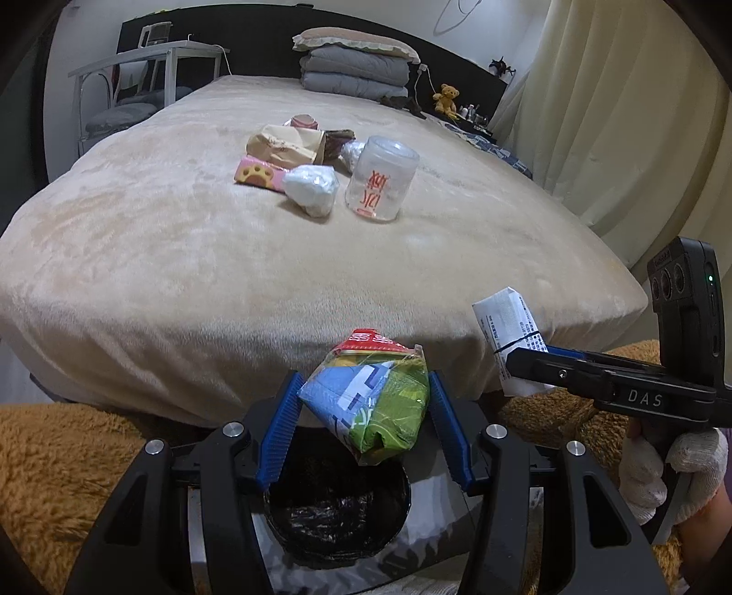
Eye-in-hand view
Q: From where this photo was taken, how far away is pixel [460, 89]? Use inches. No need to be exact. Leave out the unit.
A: 65
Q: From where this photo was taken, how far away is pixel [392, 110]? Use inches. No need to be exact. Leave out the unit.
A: 42
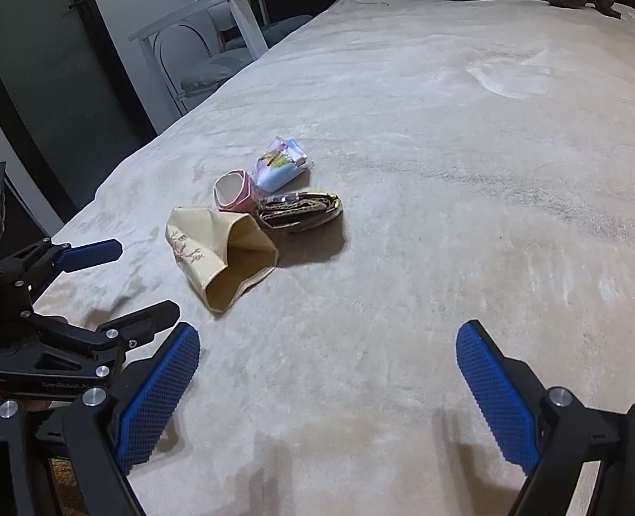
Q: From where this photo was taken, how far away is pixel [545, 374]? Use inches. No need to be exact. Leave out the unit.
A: 6
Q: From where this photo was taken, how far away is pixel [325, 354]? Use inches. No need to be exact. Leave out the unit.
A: 8
